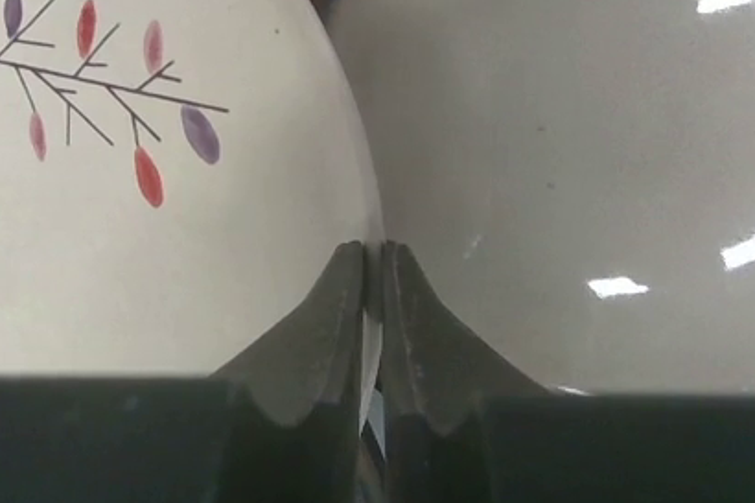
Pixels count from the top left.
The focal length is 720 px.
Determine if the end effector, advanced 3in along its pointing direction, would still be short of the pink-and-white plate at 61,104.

No

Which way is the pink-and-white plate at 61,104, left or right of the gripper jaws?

Left

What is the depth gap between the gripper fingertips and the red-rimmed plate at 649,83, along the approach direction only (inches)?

2.1in

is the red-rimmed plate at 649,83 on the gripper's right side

Yes

